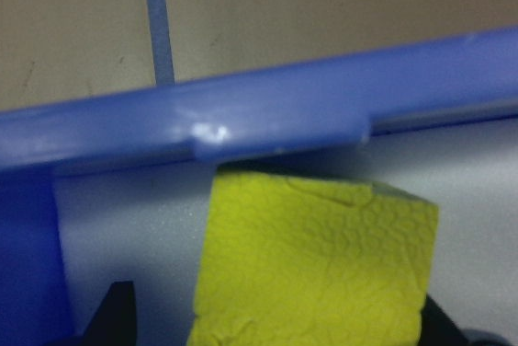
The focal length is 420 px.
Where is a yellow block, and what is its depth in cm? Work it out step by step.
Location: (316, 266)
Endpoints: (200, 262), (428, 285)
Size in the image = sqrt((428 - 200)^2 + (285 - 262)^2) = 229 px
True size ≈ 6.0 cm
Distance from the camera = focal length * true size / size in the image = 420 * 6.0 / 229 = 11.0 cm
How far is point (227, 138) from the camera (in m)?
0.074
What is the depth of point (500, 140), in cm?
16.4
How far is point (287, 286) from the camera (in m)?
0.115
